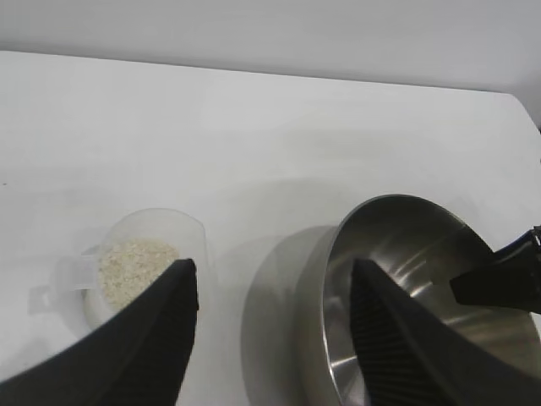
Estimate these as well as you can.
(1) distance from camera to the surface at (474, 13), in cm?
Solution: That's 53.1 centimeters.
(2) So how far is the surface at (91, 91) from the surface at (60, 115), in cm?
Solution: approx 3.8 centimeters
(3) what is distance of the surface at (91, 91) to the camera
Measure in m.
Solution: I'd say 0.374 meters.
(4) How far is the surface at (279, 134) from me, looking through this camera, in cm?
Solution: It's 46.4 centimeters away.
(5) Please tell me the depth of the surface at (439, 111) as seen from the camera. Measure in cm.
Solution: Maybe 62.7 centimeters.
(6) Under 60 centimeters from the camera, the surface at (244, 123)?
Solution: yes
